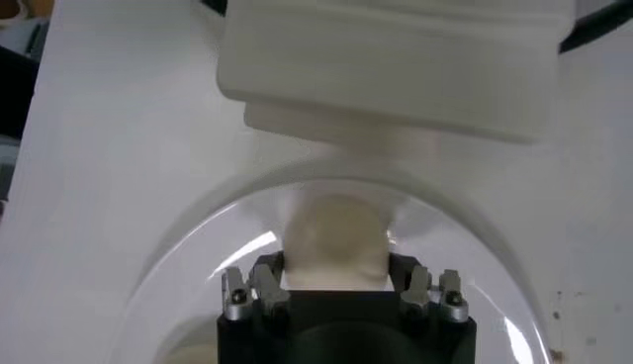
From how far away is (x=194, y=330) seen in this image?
0.24 m

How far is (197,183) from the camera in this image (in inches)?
10.42

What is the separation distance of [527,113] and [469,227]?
0.21m

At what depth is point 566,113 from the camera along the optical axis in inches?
10.80

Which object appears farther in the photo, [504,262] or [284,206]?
[504,262]

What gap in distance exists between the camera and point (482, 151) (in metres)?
0.27

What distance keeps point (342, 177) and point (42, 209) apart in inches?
9.67

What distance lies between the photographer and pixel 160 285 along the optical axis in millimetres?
230

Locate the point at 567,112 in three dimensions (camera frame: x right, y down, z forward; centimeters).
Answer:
(21.1, -6.1, 27.4)

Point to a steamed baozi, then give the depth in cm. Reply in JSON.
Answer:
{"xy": [335, 243], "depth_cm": 22.5}

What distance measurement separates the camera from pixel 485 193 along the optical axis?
266 mm

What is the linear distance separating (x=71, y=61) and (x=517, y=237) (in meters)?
0.40

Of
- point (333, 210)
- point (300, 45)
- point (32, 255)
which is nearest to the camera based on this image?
point (300, 45)

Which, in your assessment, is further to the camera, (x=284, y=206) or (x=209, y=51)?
(x=209, y=51)

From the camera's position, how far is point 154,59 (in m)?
0.28

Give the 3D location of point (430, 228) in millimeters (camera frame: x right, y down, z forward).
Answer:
(80, 33, 234)

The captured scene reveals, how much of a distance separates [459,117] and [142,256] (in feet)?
0.86

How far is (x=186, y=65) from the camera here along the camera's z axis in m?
0.28
